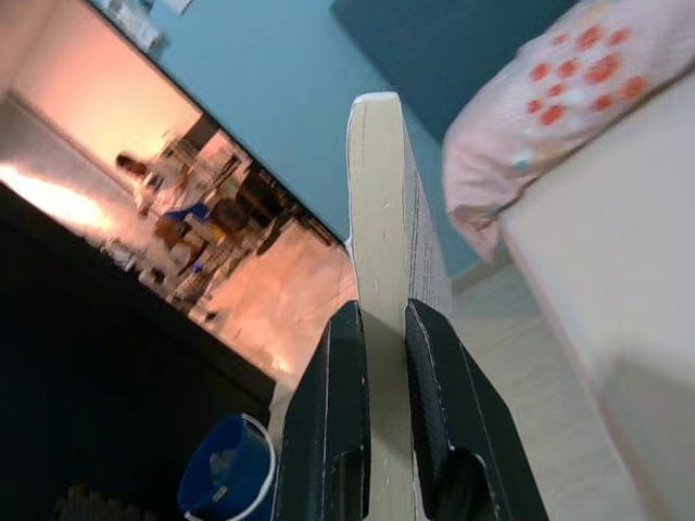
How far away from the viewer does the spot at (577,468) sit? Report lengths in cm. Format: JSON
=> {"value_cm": 84.9}
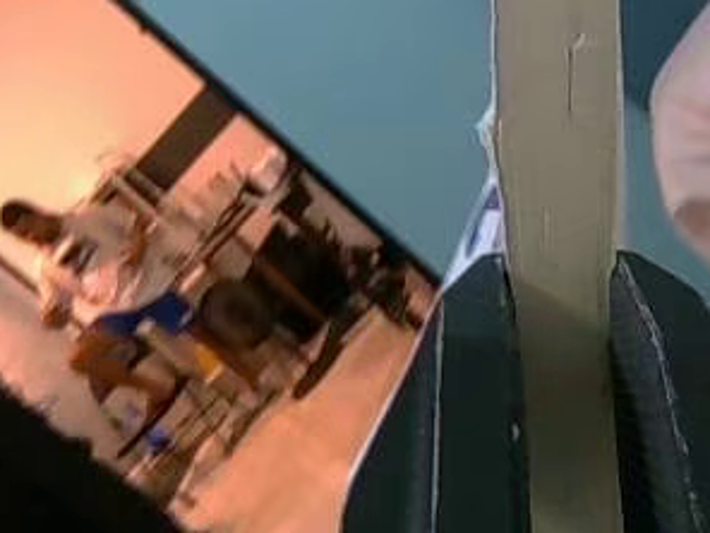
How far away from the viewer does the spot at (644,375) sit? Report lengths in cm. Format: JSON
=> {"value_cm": 8.5}
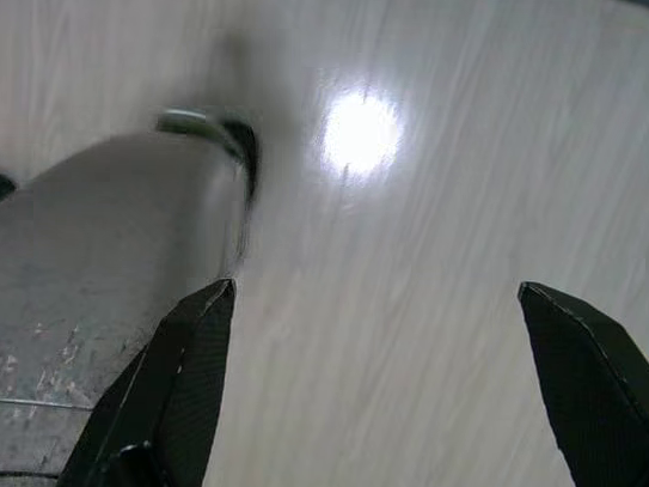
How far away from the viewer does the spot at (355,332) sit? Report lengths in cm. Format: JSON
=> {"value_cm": 66.0}
